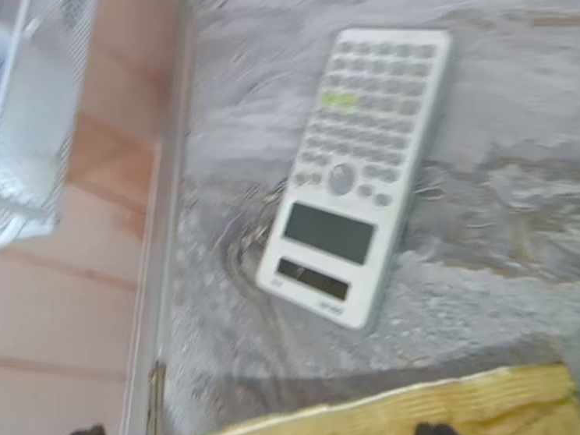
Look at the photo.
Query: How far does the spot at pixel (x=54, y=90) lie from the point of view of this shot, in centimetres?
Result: Its depth is about 26.9 cm.
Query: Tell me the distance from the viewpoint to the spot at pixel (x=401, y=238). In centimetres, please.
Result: It's roughly 29.4 cm from the lens.
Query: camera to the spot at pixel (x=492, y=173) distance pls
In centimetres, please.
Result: About 27.7 cm.
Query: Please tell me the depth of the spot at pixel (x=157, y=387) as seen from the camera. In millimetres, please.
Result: Its depth is about 355 mm.
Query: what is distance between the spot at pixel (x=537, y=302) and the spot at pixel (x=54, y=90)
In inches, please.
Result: Roughly 10.2 in.
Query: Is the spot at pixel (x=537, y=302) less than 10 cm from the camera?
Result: no
